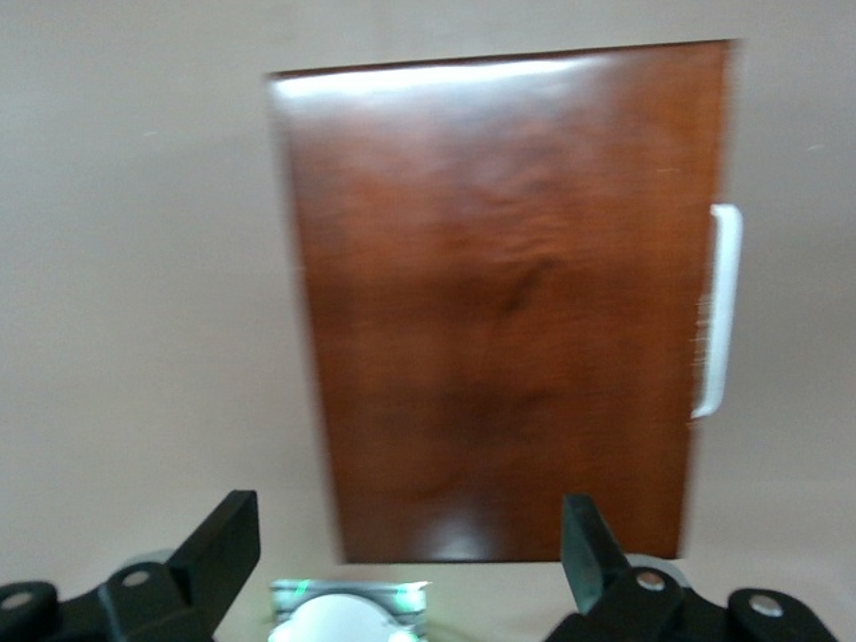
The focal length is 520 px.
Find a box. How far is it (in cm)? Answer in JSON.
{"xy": [508, 296], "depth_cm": 32.3}
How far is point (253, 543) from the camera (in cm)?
14.6
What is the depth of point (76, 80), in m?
0.498
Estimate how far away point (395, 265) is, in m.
0.322
